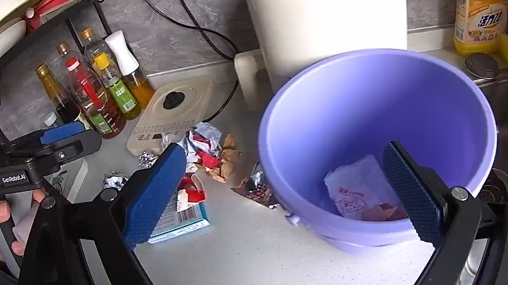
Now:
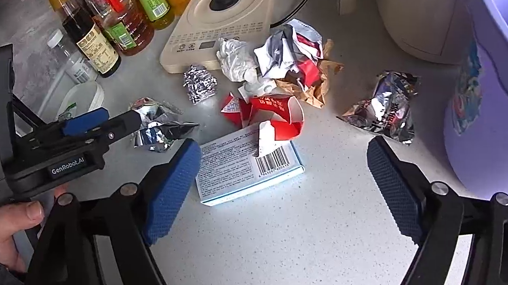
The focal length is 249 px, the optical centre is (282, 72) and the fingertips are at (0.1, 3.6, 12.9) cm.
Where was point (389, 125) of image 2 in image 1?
[264, 194]
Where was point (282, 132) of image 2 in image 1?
[193, 196]
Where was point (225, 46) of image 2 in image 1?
[165, 139]
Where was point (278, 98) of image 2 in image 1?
[187, 175]
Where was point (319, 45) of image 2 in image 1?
[210, 141]
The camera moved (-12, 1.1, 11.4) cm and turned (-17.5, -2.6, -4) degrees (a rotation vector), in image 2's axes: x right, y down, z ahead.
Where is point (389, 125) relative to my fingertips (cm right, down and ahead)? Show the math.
In image 1: (264, 194)
Lens distortion: too large to triangulate
Estimated depth ~ 21.5 cm
Right of the camera ~ 10.1 cm
Down from the camera ~ 5.0 cm
Offset = (right, down, depth) - fingertips = (10.1, 5.0, 21.5) - (0.1, 3.6, 12.9) = (10.0, 1.4, 8.6) cm
If I closed now, would that point be between the fingertips? no
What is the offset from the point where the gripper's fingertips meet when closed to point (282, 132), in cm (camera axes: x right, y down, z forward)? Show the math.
In image 1: (193, 196)
Lens distortion: too large to triangulate
Estimated depth ~ 22.9 cm
Right of the camera ~ 0.0 cm
Down from the camera ~ 5.7 cm
Offset = (right, down, depth) - fingertips = (0.0, 5.7, 22.9) - (0.1, 3.6, 12.9) = (-0.1, 2.1, 10.0) cm
If I closed now, would that point be between the fingertips? no
